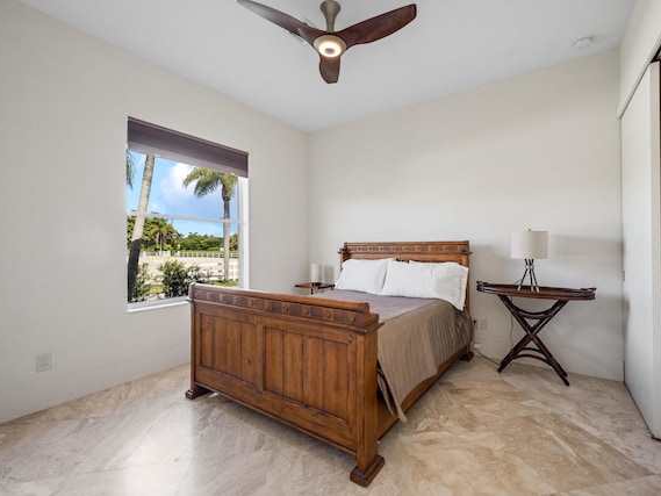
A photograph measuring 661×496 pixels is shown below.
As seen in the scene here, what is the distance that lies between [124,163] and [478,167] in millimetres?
3352

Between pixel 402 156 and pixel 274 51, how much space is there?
5.89 feet

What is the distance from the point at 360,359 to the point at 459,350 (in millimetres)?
1760

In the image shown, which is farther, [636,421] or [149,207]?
[149,207]

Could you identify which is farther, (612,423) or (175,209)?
(175,209)

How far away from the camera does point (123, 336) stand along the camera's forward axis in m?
2.76

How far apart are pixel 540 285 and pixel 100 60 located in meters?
4.30

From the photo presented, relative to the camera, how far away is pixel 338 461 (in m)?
1.68

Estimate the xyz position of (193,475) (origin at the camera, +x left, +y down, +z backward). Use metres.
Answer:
(0.69, 1.16, -1.62)

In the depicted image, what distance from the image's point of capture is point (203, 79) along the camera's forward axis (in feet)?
10.4

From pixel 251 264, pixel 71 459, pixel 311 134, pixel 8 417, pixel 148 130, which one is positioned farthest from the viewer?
pixel 311 134

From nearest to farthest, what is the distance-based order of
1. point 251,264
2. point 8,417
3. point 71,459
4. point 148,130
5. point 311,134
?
1. point 71,459
2. point 8,417
3. point 148,130
4. point 251,264
5. point 311,134

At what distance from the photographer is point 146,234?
307cm

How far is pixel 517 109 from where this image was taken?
2.97 meters

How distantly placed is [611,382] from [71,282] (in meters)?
4.44

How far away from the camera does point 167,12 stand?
7.52 ft

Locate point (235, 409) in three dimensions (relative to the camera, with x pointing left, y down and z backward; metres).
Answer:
(0.68, 1.16, -2.25)

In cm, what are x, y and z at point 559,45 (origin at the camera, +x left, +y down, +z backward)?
(-194, -171, -251)

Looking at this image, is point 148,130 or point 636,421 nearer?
point 636,421

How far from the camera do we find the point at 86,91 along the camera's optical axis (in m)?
2.54

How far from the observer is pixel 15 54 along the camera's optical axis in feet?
7.32

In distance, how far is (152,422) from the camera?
6.96 feet

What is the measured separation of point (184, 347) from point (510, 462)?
291cm
